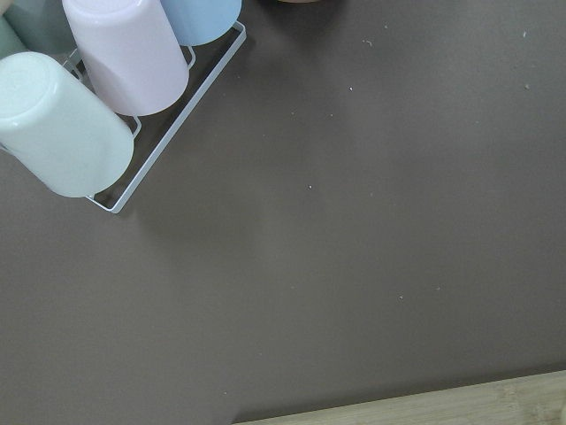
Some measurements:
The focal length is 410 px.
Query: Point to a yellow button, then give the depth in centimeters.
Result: No yellow button visible.
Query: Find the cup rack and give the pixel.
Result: [165, 138]
